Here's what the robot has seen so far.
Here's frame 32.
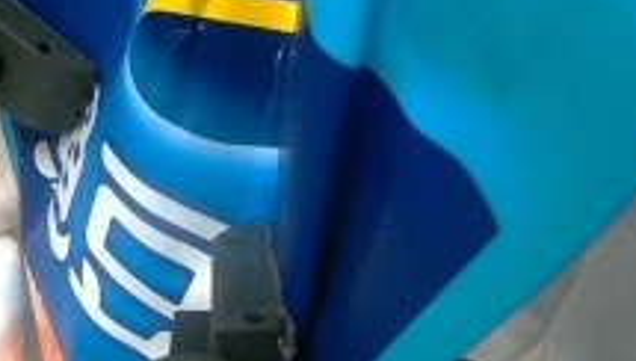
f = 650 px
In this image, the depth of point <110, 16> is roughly 4.6 inches.
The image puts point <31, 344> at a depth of 7.7 inches.
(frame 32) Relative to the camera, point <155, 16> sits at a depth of 4.2 inches.
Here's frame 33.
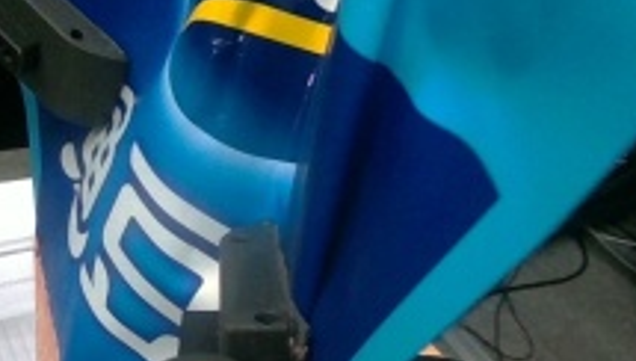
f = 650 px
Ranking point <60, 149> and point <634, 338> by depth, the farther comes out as point <634, 338>.
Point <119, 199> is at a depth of 5.5 inches.
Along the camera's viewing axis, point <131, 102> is 5.3 inches out.
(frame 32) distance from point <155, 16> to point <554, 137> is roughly 3.1 inches
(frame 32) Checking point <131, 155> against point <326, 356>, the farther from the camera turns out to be point <131, 155>.
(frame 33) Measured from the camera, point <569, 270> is 73.7 inches away.
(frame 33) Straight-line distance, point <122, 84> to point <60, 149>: 1.3 inches.
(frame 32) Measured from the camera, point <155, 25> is 4.2 inches away.
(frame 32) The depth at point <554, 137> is 1.8 inches.
